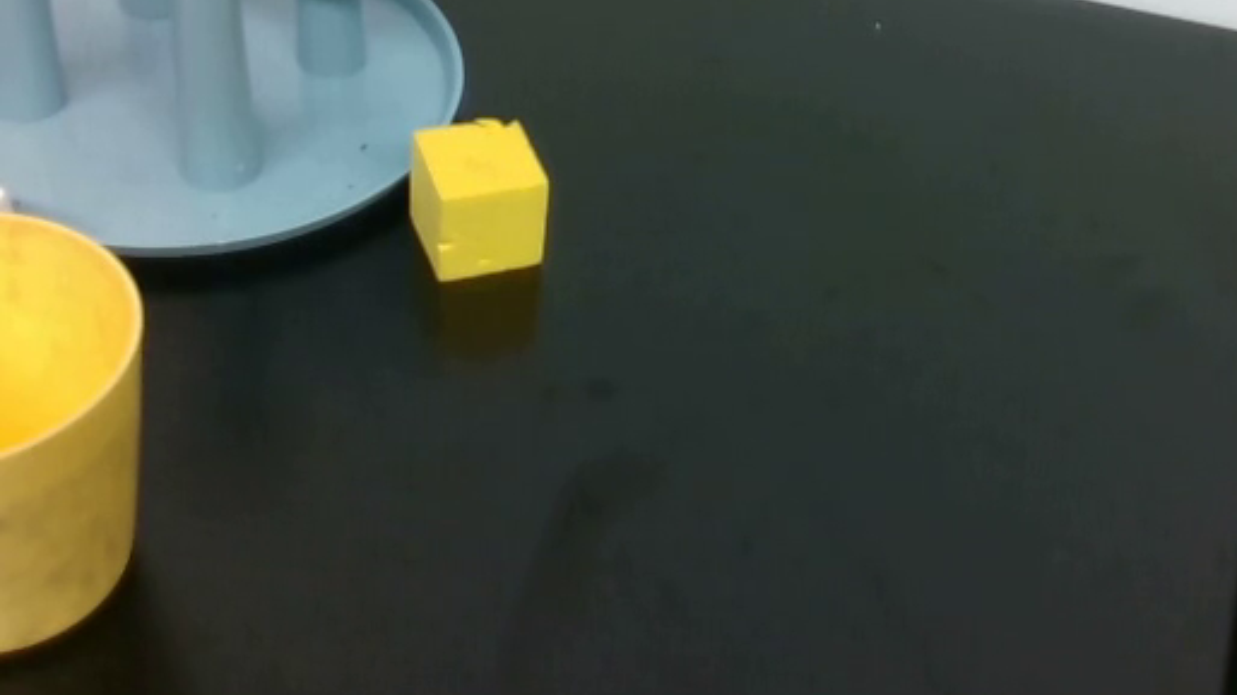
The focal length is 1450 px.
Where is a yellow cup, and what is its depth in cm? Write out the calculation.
Position in the image: (73, 313)
Edges: (70, 232), (70, 626)
Apparent span = 626 − 232 = 394 px
Physical span ≈ 9.6 cm
Depth = focal length × physical span ÷ apparent span = 1450 × 9.6 ÷ 394 = 35.3 cm
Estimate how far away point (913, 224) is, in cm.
52.3
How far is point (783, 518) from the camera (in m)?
0.420
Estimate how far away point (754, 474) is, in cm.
43.0
